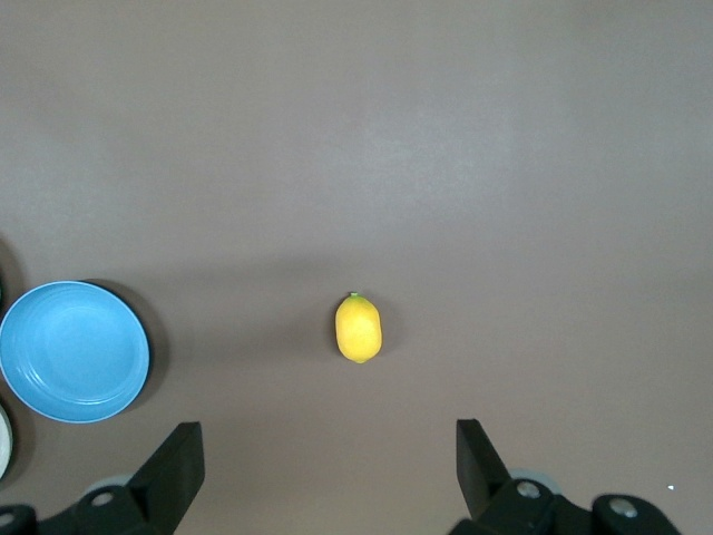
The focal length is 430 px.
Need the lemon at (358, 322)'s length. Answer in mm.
93 mm
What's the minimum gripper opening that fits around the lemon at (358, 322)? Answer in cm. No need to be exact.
6 cm
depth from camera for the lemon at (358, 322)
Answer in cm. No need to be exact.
54 cm
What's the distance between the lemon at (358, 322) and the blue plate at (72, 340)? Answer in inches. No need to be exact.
16 in
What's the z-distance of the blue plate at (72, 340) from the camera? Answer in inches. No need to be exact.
23 in
